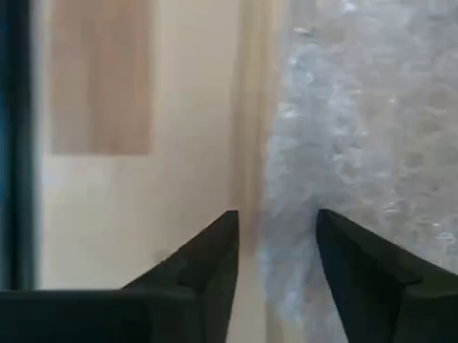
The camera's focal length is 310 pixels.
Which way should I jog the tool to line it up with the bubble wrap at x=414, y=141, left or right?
Right
